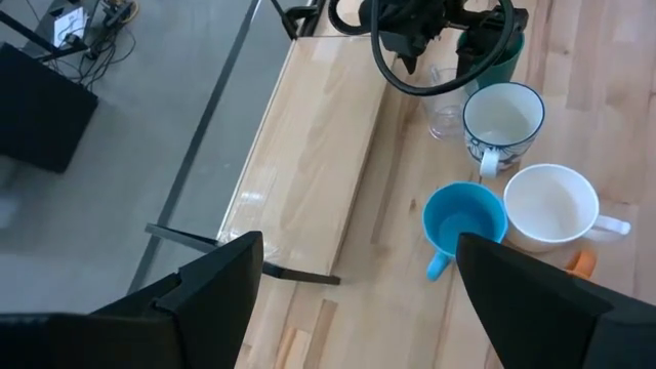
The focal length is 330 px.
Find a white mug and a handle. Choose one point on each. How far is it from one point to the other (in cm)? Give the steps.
White mug: at (549, 195), depth ≈ 35.8 cm
Handle: at (441, 260), depth ≈ 36.7 cm
Gap in the image plane ≈ 13.7 cm
Depth gap = 36.7 − 35.8 = 0.9 cm
Total distance = √(gap in the image plane² + depth gap²) = √(13.7² + 0.9²) = 13.7 cm
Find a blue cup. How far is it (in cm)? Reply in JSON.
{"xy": [463, 209], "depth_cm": 43.3}
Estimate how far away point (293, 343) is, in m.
0.48
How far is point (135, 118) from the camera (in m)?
2.17
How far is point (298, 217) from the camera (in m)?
0.49
